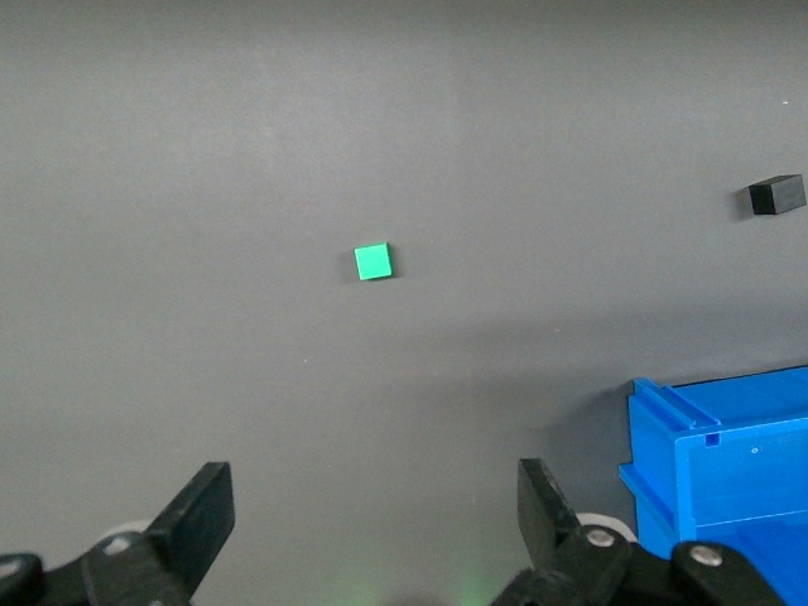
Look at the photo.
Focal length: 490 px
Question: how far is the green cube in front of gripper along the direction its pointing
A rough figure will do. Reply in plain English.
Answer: Looking down the gripper's axis, the fingertips are behind the green cube by 15 inches.

